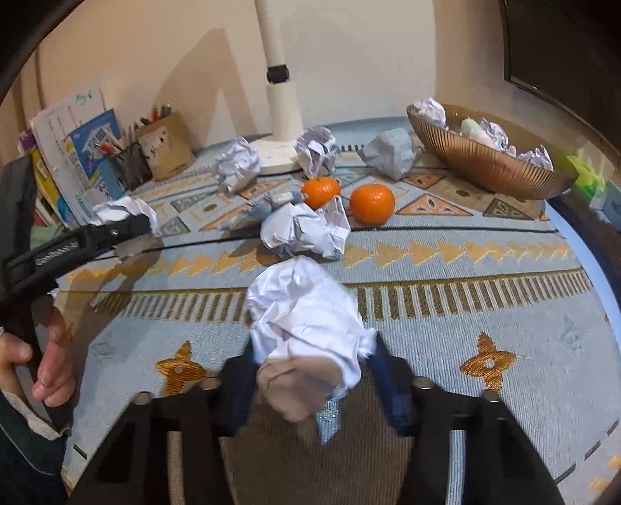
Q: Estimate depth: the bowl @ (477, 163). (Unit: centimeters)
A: 18.5 cm.
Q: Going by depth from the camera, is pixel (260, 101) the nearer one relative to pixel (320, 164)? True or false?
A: False.
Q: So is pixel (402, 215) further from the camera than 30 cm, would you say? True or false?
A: False.
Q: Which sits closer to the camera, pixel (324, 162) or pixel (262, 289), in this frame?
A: Pixel (262, 289).
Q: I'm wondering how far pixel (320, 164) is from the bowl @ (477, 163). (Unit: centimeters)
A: 17.4 cm.
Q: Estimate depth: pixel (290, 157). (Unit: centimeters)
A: 28.8 cm.
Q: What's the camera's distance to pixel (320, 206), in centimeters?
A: 20.6 cm.
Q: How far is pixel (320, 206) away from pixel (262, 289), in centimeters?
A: 11.3 cm.
